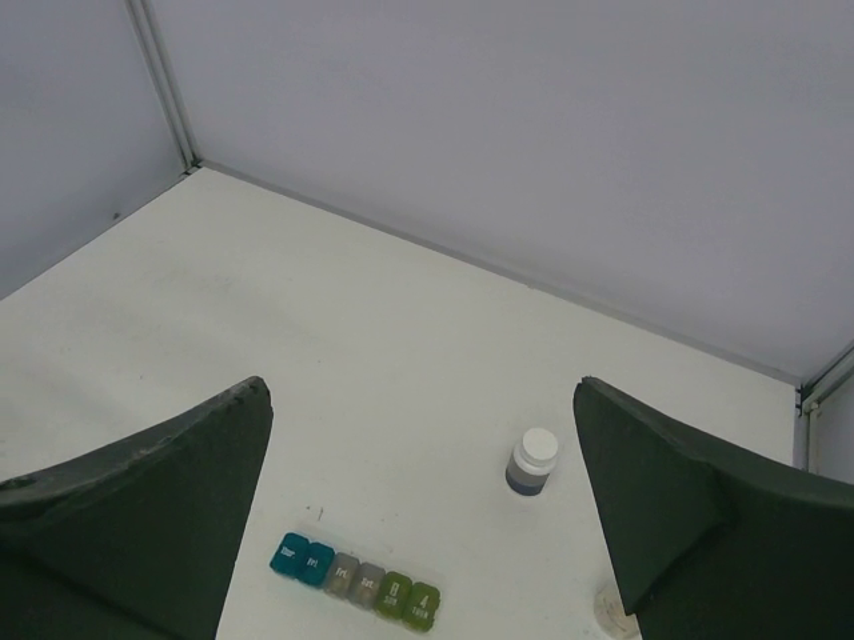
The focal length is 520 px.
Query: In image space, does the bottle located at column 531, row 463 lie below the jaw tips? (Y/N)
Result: Y.
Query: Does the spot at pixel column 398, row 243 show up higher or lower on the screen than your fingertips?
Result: The spot at pixel column 398, row 243 is higher in the photo.
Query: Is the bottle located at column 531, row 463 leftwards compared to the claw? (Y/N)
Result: N
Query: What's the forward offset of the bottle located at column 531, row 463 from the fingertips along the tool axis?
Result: Moving straight along its axis, the tool tip reaches the level of the bottle located at column 531, row 463 after 15.7 centimetres.
